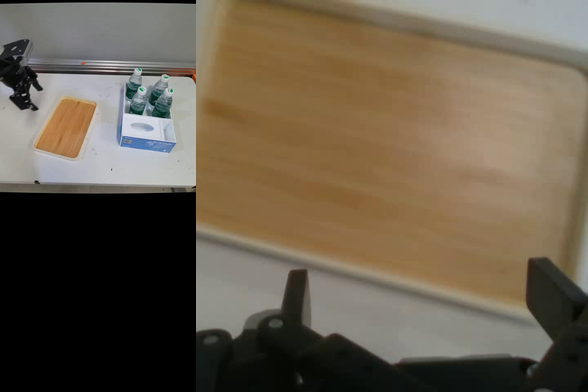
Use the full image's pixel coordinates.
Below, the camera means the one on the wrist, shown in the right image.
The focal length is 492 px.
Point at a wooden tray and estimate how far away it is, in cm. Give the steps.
Pixel: (384, 155)
Edges: (199, 104), (572, 199)
Apparent span = sqrt((572 - 199)^2 + (199 - 104)^2) = 385 px
Real span: about 28.4 cm
Distance from the camera = focal length * real span / apparent span = 492 * 28.4 / 385 = 36.3 cm
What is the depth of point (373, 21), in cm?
38.0
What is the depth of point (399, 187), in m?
0.36
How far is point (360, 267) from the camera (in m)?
0.36
